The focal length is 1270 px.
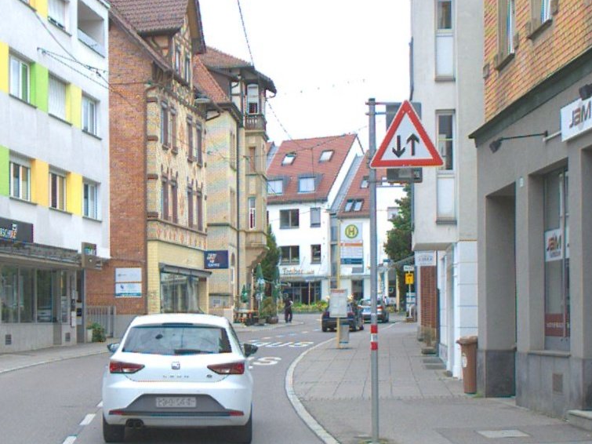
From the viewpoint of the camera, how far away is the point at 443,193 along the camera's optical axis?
26.5 m

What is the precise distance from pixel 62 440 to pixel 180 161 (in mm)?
46520

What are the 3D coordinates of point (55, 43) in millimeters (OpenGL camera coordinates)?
(-8184, 5782, -42899)

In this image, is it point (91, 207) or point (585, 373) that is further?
point (91, 207)

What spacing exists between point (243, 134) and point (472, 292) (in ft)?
172

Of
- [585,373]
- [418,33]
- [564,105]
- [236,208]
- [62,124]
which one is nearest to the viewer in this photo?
[585,373]

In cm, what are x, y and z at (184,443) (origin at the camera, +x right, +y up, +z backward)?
(-127, -240, -1427)

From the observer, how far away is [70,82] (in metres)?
44.6

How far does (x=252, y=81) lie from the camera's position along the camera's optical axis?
256ft

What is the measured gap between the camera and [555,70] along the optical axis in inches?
686

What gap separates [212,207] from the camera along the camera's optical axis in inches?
2839

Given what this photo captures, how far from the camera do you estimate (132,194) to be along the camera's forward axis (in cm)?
5634

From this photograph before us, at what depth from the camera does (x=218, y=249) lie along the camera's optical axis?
7193 centimetres

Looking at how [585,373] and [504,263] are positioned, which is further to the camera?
[504,263]

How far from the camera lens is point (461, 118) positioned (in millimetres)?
25739

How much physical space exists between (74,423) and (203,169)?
162 feet

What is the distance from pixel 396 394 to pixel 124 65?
3755cm

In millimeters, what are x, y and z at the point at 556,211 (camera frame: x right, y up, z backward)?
(3685, 131, -18371)

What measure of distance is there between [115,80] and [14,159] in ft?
59.1

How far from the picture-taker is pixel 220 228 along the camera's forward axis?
72.0 m

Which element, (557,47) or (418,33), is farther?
(418,33)

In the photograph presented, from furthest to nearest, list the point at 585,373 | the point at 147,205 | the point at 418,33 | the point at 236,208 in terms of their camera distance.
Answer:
the point at 236,208 → the point at 147,205 → the point at 418,33 → the point at 585,373

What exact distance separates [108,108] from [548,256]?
33.2m
